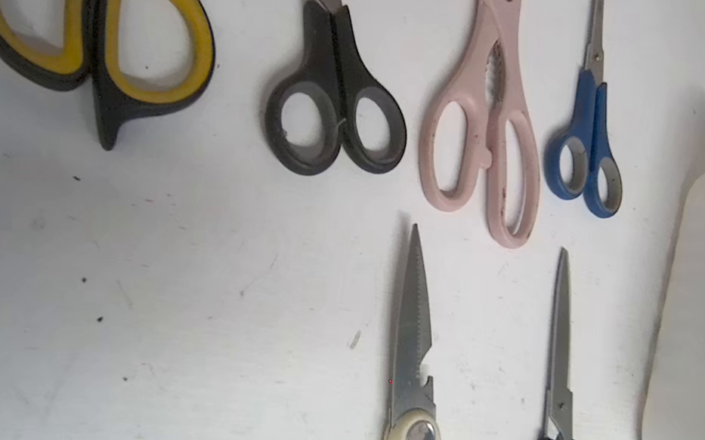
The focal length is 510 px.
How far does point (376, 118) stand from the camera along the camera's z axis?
0.747ft

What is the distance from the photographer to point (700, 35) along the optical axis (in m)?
0.392

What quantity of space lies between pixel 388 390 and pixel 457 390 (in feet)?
0.131

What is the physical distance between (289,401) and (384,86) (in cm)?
12.9

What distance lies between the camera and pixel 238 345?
0.186m

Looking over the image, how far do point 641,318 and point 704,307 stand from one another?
0.121 ft

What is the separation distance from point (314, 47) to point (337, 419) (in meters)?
0.139

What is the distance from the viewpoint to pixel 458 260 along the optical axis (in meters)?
0.242

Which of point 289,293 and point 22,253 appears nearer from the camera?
point 22,253

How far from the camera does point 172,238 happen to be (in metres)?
0.179

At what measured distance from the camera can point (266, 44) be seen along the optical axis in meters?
0.206

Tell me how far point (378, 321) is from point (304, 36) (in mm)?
114

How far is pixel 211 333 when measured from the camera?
18.1cm

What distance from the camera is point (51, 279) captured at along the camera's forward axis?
0.161m

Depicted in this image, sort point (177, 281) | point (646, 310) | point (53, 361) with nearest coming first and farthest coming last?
point (53, 361), point (177, 281), point (646, 310)

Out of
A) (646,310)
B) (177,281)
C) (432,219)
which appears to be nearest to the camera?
(177,281)

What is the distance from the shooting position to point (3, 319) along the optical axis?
154 mm

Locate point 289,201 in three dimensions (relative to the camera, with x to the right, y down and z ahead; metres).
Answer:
(-0.024, -0.006, 0.202)

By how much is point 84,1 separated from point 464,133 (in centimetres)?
16.4

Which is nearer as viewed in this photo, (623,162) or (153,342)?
(153,342)

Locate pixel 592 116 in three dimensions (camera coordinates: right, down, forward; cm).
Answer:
(14.3, -5.7, 29.6)

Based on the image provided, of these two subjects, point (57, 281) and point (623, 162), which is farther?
point (623, 162)

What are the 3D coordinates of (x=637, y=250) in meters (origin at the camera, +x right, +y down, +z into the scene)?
(0.187, 0.019, 0.319)
